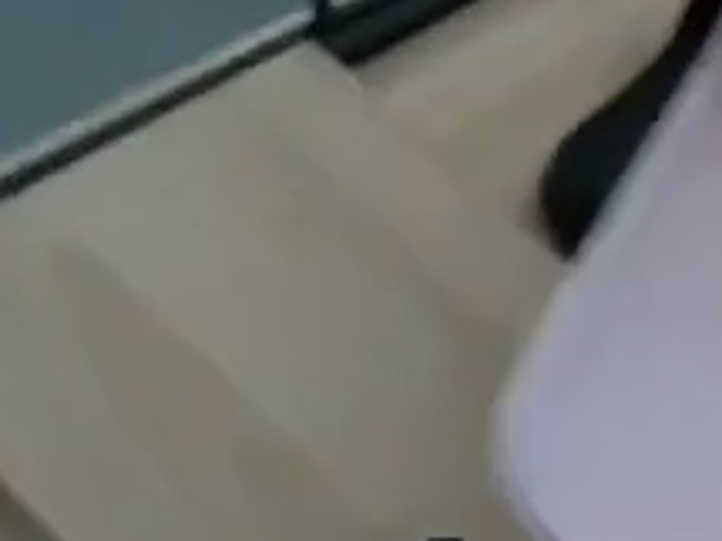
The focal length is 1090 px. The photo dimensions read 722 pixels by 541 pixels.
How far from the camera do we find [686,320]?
0.249 m

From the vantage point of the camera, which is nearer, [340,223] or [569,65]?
[340,223]

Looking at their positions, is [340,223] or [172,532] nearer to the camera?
[172,532]

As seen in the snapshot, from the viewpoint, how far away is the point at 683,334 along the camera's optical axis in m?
0.248

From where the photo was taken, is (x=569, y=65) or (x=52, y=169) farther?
(x=569, y=65)

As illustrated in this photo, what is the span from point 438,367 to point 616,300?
0.126m

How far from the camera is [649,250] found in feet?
0.833

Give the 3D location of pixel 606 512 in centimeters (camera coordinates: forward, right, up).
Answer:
(23.7, 5.5, -5.4)

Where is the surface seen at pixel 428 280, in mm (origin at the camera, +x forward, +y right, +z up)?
(392, 25, -4)

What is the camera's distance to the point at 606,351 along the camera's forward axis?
25.0cm

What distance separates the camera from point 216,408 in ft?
1.152

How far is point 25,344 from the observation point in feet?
1.165

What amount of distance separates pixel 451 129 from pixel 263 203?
0.121 meters

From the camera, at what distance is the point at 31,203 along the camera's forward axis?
38.5cm

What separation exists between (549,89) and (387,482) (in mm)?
241

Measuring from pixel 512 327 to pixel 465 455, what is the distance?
0.183 ft

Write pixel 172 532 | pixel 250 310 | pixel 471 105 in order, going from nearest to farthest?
pixel 172 532
pixel 250 310
pixel 471 105

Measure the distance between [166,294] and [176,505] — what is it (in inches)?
2.97

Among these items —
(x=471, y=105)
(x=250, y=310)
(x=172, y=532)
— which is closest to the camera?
(x=172, y=532)

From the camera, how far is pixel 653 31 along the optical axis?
550mm

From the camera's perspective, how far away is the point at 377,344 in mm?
373

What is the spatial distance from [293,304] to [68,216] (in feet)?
0.258

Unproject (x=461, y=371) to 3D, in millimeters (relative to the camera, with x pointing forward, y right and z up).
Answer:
(371, 35, -34)
